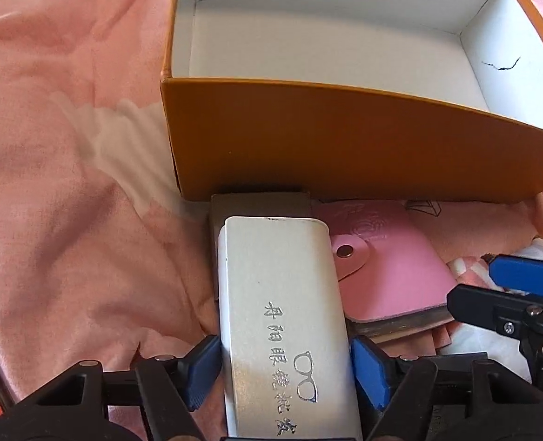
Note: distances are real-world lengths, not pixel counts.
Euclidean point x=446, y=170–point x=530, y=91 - 156 mm.
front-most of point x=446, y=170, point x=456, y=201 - Point x=446, y=170.
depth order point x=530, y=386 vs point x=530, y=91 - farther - Point x=530, y=91.
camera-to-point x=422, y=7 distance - 287 mm.
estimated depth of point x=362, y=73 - 278 mm.
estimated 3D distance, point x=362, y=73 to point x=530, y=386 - 275 mm.
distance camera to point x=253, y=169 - 179 mm.
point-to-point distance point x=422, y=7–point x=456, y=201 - 214 mm.
